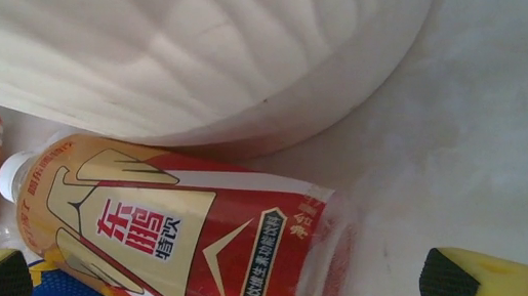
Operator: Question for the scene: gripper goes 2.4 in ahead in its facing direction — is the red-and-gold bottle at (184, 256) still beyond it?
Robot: no
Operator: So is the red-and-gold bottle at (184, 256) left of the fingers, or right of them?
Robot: left
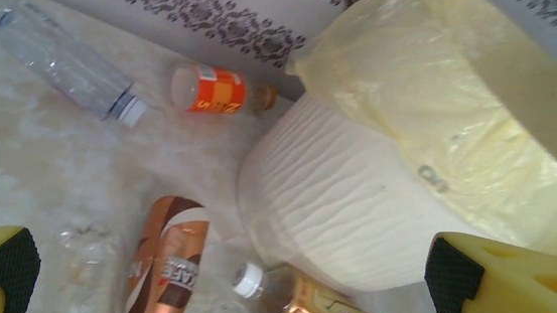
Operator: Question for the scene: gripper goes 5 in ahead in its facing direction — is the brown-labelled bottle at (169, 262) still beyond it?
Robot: yes
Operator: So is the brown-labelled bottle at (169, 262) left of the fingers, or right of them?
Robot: left
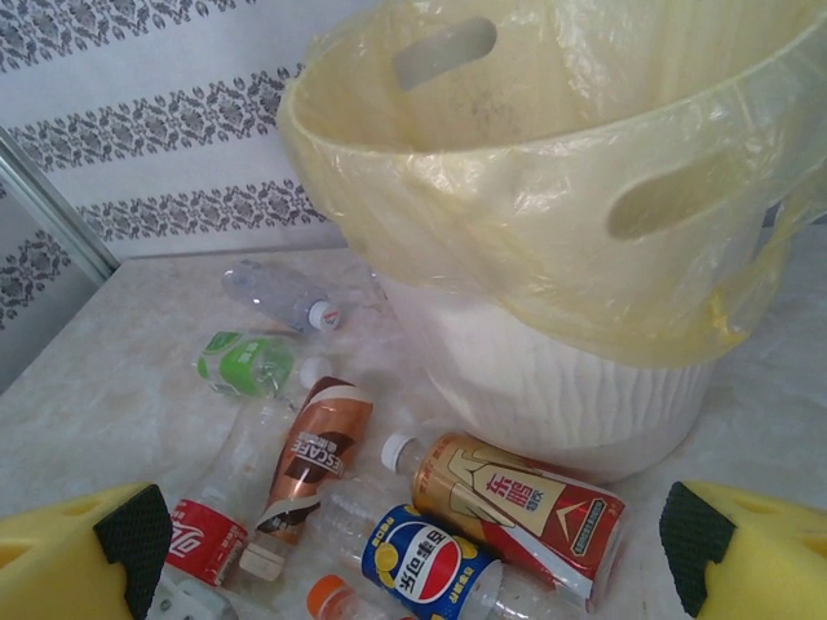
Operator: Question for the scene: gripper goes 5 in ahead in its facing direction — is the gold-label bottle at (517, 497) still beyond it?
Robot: yes
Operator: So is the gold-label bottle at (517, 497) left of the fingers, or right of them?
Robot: right
